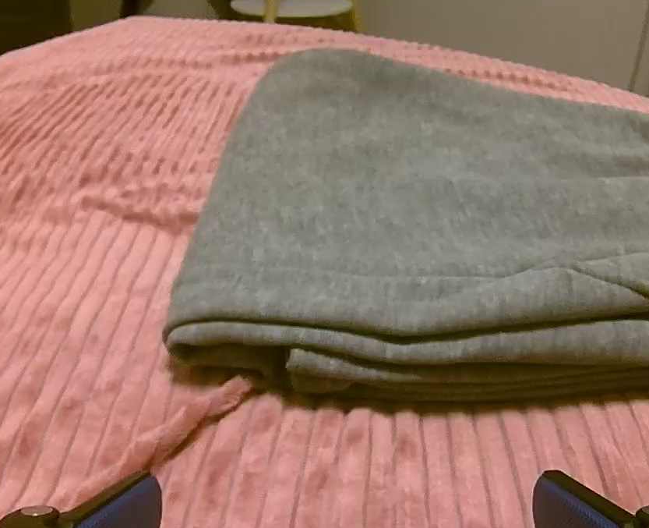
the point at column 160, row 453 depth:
8.2 inches
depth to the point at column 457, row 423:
8.9 inches
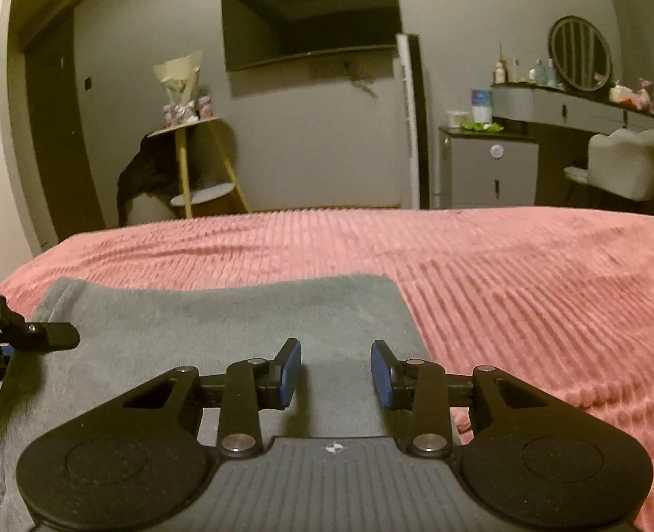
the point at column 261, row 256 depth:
14.8 inches
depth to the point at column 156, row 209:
68.5 inches
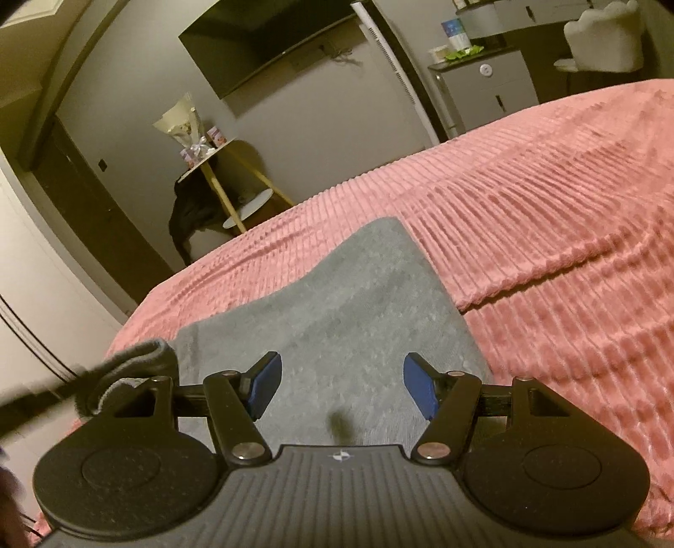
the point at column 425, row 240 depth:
12.6 inches
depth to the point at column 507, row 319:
8.5 inches
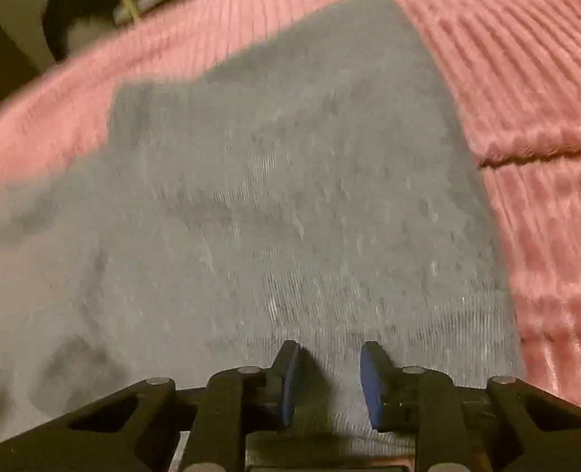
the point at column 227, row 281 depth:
7.1 inches
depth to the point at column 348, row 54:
8.6 inches
